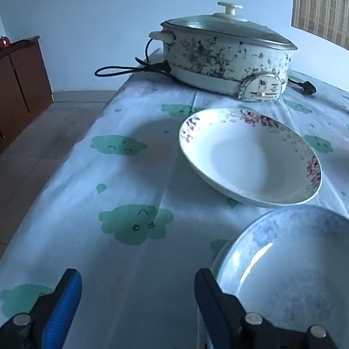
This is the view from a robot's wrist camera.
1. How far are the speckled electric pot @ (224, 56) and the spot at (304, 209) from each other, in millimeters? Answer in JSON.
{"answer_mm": 292}
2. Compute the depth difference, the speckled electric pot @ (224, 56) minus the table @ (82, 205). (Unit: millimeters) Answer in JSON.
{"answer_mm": 139}
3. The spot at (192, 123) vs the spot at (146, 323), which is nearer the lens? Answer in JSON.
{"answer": "spot at (146, 323)"}
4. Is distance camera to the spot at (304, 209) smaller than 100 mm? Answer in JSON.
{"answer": false}
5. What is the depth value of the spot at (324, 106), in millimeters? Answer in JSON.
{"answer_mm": 468}
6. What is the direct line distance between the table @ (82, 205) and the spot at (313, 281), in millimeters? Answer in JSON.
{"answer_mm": 225}
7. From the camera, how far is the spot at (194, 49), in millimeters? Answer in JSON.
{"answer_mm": 370}
